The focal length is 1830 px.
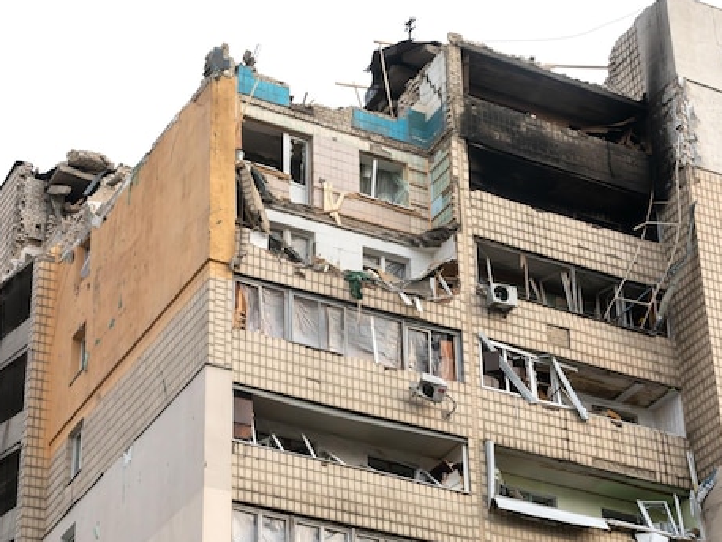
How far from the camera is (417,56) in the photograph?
43941 millimetres

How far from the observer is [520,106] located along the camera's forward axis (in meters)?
43.5

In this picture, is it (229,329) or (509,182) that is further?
(509,182)

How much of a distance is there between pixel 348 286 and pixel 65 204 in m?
12.4

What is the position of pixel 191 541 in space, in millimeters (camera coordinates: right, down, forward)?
(-3004, 4800, 32611)

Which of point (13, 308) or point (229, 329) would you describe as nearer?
point (229, 329)

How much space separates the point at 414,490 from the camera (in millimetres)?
35073

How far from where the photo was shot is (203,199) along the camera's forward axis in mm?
36312

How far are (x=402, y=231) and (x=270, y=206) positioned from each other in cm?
325

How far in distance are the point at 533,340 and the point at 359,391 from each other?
4.85 m

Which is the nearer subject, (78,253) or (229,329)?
(229,329)

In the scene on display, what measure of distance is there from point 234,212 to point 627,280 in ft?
31.7

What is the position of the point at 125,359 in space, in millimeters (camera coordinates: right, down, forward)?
(-4865, 1828, 37887)

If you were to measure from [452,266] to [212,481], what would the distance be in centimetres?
833

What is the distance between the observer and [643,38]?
44.1 m

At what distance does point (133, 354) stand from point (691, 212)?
12.7 meters

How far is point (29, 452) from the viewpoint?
134ft

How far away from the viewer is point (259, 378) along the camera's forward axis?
34691 millimetres

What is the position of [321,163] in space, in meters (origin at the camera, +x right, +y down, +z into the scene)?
(-0.84, -2.29, 39.10)

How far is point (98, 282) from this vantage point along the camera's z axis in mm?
40524

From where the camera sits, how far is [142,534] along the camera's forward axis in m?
34.8
